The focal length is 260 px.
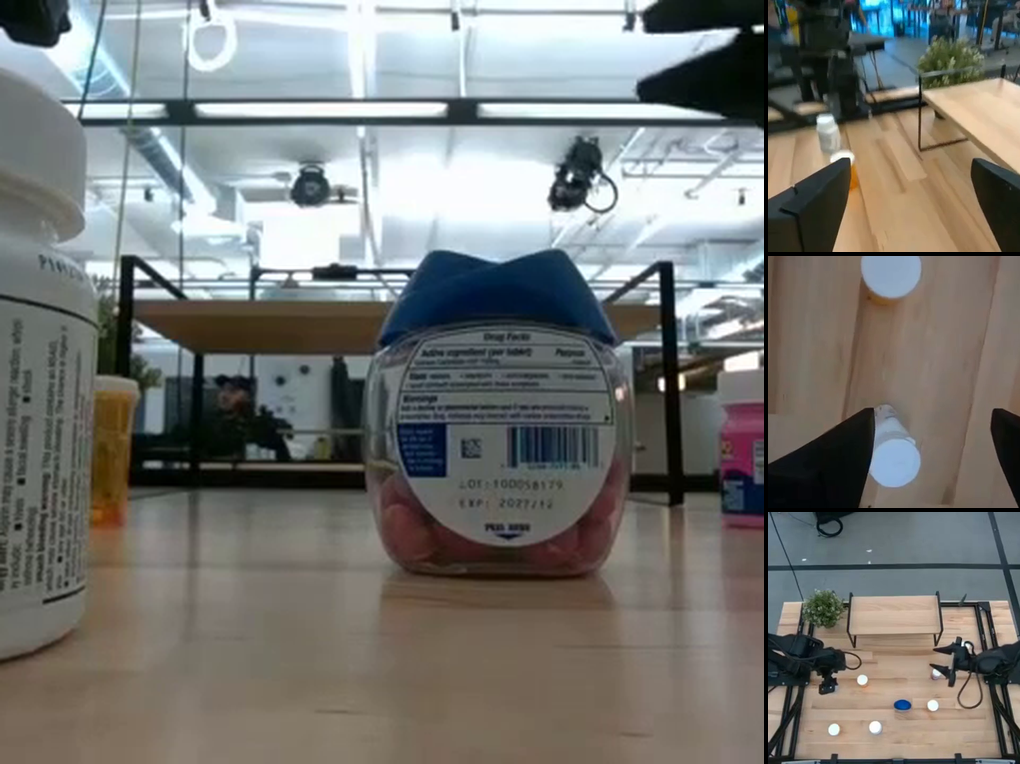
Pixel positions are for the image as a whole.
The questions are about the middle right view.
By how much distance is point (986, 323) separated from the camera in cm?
26.8

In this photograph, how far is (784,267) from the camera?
0.239m

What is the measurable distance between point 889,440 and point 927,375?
0.103 metres

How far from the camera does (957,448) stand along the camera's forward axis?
0.286m

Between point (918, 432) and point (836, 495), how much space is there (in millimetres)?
216

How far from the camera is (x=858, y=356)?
25.9 centimetres

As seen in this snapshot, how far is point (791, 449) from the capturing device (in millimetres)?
265

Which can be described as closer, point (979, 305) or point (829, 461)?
point (829, 461)

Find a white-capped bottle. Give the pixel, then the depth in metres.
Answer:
[894, 462], 0.189 metres

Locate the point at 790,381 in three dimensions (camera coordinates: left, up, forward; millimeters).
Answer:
(100, 1, 255)

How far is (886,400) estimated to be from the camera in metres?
0.269

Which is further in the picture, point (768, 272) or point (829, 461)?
point (768, 272)

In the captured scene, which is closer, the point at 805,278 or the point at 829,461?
the point at 829,461

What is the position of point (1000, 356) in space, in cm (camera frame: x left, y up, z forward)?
(-11.9, 2.8, 27.6)

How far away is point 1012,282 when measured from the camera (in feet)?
0.867

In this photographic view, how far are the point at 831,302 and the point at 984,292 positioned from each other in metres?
0.157

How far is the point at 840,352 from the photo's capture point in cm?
25.6

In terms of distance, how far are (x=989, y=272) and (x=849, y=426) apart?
246mm
